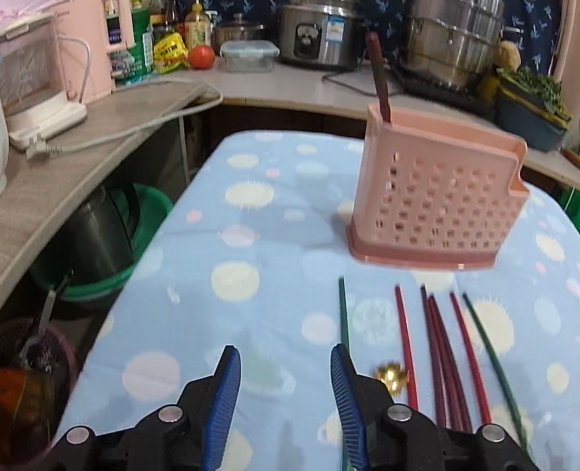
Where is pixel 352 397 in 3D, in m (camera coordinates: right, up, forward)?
(0.018, -0.046, 0.082)

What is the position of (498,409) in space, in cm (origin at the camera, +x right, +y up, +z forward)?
(18.1, -14.3, 20.0)

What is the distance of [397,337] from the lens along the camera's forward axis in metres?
0.257

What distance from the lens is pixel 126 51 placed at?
59.7cm

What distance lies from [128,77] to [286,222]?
0.614 m

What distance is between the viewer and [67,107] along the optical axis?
1.425 feet

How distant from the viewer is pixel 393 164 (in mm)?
254

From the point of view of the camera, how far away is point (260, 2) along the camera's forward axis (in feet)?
3.083

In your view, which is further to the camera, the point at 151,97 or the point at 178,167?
the point at 178,167

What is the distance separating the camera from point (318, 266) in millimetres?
316

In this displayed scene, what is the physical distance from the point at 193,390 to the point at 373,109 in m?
0.268

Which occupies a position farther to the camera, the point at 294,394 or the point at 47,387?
the point at 47,387

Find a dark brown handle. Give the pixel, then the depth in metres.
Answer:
[380,83], 0.206 metres

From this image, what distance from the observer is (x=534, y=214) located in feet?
1.443

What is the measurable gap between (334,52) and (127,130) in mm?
629

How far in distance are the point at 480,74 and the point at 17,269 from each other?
1.009m

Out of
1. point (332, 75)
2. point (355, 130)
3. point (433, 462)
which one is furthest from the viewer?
point (332, 75)

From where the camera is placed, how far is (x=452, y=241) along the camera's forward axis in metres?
0.301
